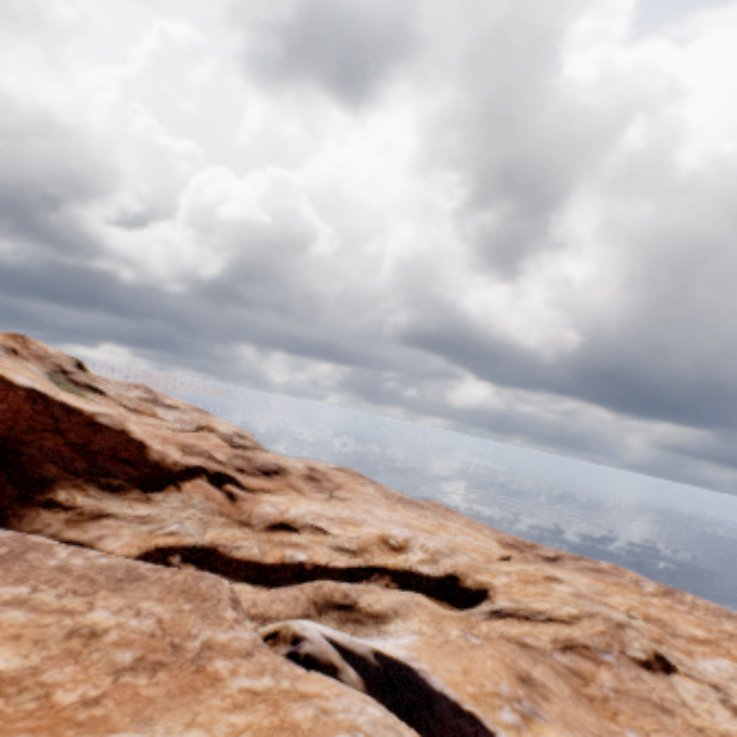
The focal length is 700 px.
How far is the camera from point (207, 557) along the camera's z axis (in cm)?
3175

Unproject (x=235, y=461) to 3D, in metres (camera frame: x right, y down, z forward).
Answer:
(-8.63, 6.41, 44.27)

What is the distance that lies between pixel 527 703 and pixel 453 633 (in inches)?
131

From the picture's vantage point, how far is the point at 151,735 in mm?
14355

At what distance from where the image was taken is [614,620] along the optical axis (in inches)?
1255

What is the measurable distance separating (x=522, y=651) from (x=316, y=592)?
7938 millimetres

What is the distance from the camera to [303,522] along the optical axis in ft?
131

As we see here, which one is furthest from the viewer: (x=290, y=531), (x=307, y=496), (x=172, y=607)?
(x=307, y=496)

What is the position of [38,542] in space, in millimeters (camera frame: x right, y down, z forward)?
(-10576, 5709, 21346)

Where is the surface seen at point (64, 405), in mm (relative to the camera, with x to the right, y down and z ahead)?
(-16037, 2238, 35969)

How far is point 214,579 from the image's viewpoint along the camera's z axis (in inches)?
845

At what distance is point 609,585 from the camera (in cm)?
5204

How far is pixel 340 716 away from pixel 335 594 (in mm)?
7812

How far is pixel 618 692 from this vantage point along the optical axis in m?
26.8

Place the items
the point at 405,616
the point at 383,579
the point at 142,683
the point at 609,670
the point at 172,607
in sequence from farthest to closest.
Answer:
the point at 383,579 > the point at 609,670 > the point at 405,616 > the point at 172,607 > the point at 142,683

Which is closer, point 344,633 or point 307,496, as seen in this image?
point 344,633

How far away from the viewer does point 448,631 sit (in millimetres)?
22933

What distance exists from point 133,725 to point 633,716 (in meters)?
19.7

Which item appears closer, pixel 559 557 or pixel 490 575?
pixel 490 575

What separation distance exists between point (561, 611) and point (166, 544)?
18717 mm

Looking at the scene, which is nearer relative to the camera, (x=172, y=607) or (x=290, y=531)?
(x=172, y=607)

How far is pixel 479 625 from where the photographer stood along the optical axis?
24316 millimetres

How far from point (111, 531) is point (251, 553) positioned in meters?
6.82
